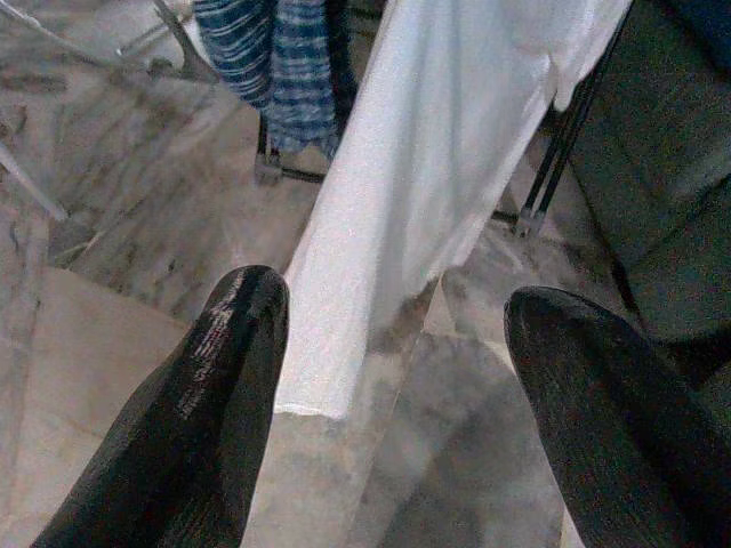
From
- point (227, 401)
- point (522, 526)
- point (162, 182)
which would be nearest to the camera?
point (227, 401)

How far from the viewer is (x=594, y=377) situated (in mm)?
69

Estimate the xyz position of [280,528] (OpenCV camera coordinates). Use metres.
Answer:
(-0.125, 0.359, 0.650)

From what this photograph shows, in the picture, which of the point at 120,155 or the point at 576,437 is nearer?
the point at 576,437

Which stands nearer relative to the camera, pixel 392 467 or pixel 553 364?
pixel 553 364

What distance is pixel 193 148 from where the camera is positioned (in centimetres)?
101.9

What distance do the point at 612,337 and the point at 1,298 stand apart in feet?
3.16

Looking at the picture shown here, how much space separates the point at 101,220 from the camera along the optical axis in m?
0.88

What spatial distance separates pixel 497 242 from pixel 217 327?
3.268 feet

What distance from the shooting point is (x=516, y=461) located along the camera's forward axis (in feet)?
2.49

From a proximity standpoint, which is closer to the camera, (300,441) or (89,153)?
(300,441)

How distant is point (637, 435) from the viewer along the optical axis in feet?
0.20

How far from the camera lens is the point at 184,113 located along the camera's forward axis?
1.08 metres

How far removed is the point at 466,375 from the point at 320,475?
12.09 inches

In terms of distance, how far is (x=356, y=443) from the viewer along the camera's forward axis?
28.90 inches

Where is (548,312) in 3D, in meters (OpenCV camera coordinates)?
(0.033, 0.007, 0.086)

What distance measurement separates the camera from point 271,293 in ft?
0.28

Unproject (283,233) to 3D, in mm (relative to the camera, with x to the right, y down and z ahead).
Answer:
(-171, -79, 929)

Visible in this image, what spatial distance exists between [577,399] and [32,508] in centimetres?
79.7

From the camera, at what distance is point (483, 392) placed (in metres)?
0.82

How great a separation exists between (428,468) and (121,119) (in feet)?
3.18

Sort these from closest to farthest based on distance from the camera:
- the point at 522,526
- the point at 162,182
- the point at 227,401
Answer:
the point at 227,401, the point at 522,526, the point at 162,182

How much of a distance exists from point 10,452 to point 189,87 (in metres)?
0.86
